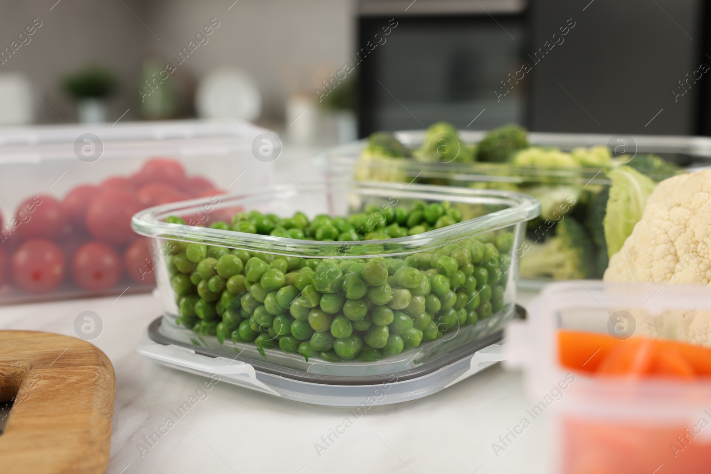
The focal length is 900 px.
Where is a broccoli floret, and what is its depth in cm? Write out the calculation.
Position in the image: (560, 254)
Endpoints: (520, 271), (592, 241)
Size in pixels = sqrt((592 - 520)^2 + (271 - 241)^2) = 78 px
Actual size: about 4.1 cm
Distance from the camera = focal length * actual size / size in pixels = 900 * 4.1 / 78 = 47.3 cm
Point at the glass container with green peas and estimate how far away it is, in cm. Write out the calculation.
Position in the image: (344, 282)
Endpoints: (173, 288), (509, 273)
Size in pixels = sqrt((509 - 173)^2 + (288 - 273)^2) = 336 px
Actual size: about 13.1 cm
Distance from the camera = focal length * actual size / size in pixels = 900 * 13.1 / 336 = 35.1 cm
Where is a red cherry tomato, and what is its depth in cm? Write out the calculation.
Position in the image: (113, 216)
Endpoints: (101, 241), (126, 189)
Size in pixels = sqrt((126 - 101)^2 + (241 - 189)^2) = 58 px
Actual size: about 3.1 cm
Distance from the camera = focal length * actual size / size in pixels = 900 * 3.1 / 58 = 48.1 cm
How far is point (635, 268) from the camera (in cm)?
39.0
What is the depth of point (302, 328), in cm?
34.3
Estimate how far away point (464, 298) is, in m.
0.367
